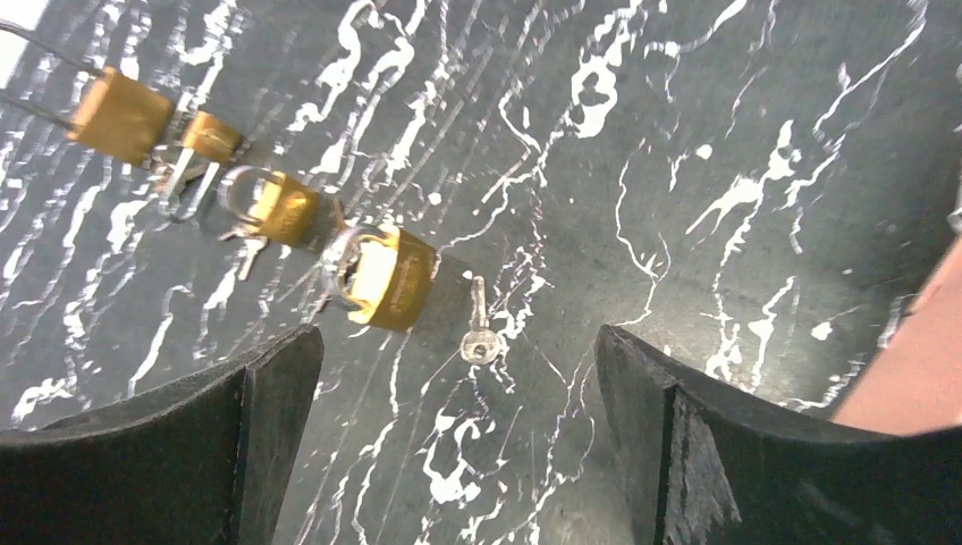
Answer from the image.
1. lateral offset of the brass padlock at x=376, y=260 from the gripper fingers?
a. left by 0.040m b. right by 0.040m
a
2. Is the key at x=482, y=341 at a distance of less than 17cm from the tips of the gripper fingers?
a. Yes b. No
a
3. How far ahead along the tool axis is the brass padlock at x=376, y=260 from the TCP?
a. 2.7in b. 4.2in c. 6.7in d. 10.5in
a
